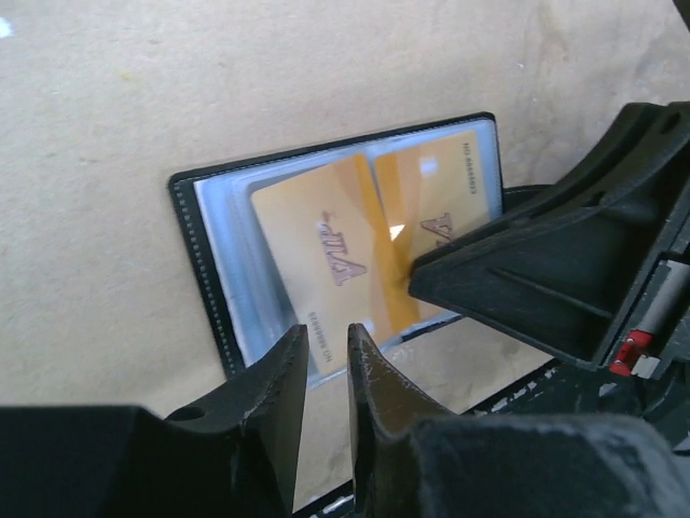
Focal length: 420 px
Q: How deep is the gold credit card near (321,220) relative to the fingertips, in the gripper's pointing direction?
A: About 5.2 centimetres, forward only.
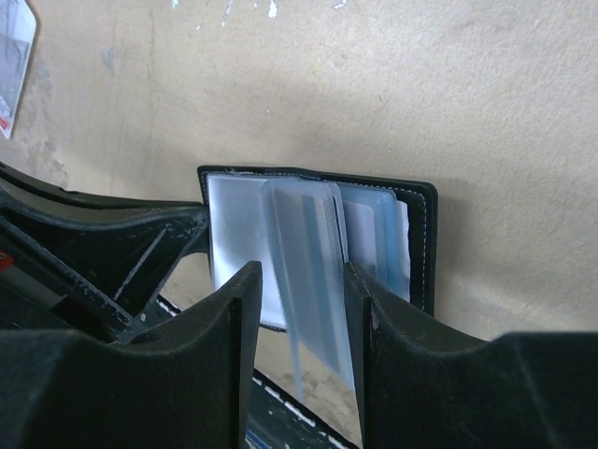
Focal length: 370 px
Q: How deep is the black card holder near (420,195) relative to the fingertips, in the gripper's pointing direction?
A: About 2.2 centimetres, forward only.
